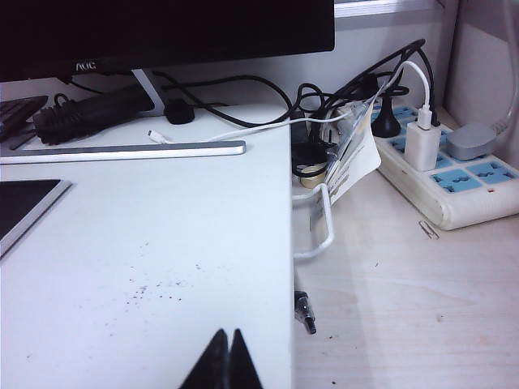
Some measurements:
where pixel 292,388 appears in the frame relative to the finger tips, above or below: below
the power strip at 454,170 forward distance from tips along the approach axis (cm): 26.8
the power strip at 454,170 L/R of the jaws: right
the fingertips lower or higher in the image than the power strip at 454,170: lower
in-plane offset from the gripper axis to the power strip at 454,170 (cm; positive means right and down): [19.3, 9.2]
